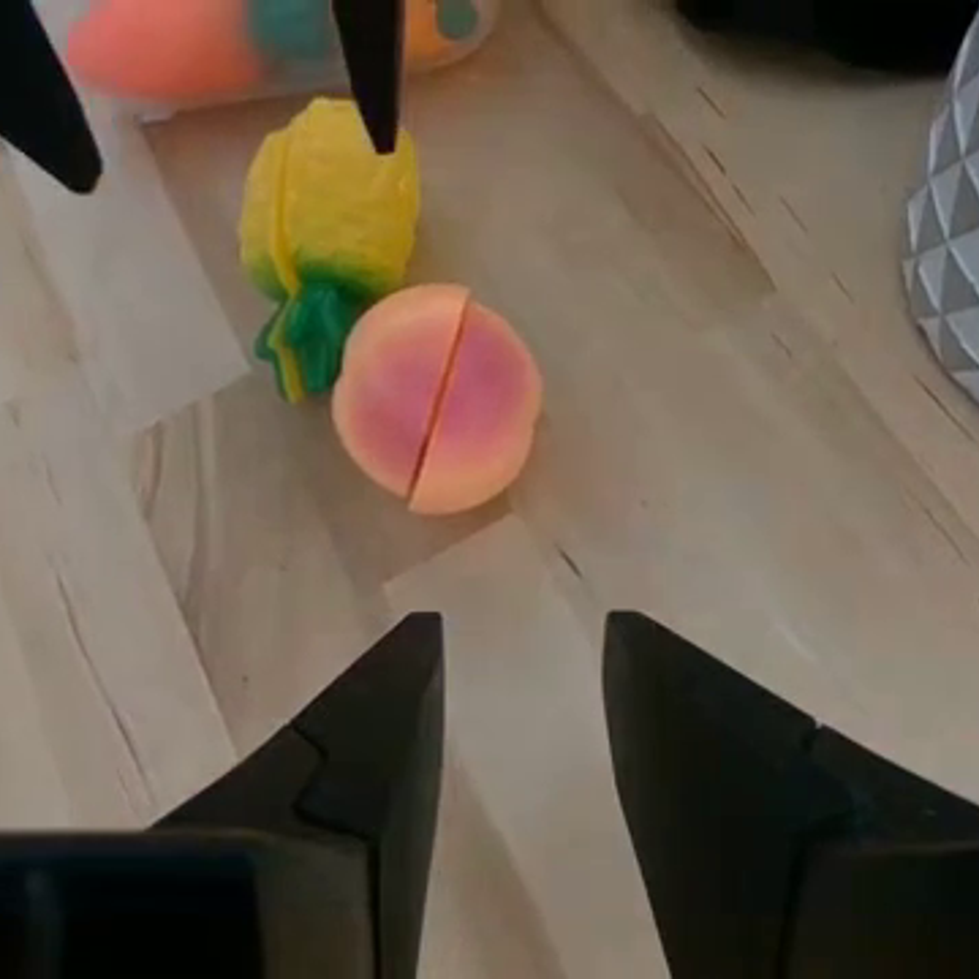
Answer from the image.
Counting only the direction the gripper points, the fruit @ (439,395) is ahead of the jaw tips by 4 in.
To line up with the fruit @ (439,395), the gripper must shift left.
